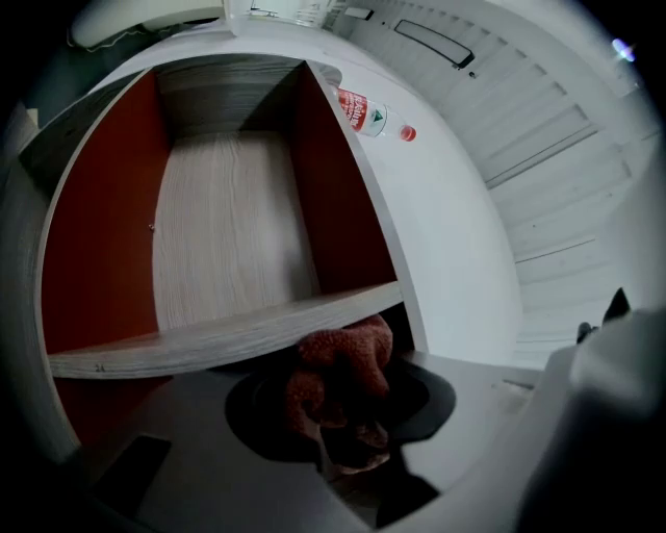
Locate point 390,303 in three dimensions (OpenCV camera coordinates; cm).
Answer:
(2.8, 1.9, 7.5)

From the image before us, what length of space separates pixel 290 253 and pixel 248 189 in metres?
0.109

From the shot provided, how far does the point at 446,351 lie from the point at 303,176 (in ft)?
1.332

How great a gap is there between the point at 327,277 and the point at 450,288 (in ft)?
0.946

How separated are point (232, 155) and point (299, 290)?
0.754 ft

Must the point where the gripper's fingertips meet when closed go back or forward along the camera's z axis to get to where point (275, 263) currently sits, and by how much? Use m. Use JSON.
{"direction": "forward", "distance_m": 0.076}

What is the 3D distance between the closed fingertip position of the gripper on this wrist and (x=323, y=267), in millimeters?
86

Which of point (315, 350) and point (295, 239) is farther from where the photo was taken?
point (295, 239)

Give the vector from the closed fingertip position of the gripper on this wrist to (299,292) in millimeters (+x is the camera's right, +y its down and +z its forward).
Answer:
(-52, -20, 80)

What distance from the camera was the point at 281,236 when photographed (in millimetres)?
196

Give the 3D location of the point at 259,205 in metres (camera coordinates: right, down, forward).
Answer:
(-0.101, -0.080, 0.192)

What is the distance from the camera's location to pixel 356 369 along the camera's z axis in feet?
0.227

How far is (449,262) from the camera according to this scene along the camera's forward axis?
310mm

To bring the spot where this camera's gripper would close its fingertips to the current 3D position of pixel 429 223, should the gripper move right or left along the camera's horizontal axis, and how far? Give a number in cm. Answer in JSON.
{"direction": "right", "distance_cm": 19.7}

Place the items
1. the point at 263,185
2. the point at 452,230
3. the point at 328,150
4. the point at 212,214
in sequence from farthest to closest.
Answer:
the point at 452,230 > the point at 263,185 > the point at 212,214 > the point at 328,150

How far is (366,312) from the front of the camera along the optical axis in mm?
73

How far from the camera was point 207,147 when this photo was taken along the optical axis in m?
0.172

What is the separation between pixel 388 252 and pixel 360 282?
0.038 meters

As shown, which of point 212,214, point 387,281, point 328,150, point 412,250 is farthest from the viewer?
point 412,250

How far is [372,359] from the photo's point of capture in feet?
0.237

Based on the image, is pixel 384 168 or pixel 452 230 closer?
pixel 384 168

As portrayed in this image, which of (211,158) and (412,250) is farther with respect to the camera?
(412,250)

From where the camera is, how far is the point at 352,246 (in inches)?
4.43

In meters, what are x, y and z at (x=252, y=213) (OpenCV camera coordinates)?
(-0.107, -0.067, 0.186)

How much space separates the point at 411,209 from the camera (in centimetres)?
29.0

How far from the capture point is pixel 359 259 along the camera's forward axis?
0.107 metres

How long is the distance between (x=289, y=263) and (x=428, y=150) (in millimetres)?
586
